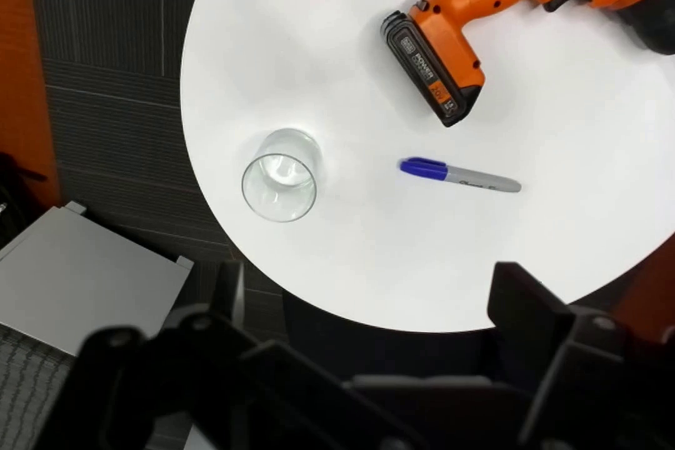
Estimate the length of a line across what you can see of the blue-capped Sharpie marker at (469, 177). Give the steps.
Real size: about 14.1 cm
Endpoints: (400, 162), (520, 189)
Apparent size = sqrt((520 - 400)^2 + (189 - 162)^2) = 123 px
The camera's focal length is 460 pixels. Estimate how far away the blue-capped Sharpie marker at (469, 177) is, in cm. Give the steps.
Depth = focal length * real size / apparent size = 460 * 14.1 / 123 = 52.7 cm
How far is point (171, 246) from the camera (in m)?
1.51
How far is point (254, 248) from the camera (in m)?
0.63
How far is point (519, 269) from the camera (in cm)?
14.7
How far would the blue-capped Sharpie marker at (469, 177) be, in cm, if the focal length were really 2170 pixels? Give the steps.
Depth = focal length * real size / apparent size = 2170 * 14.1 / 123 = 248.8 cm
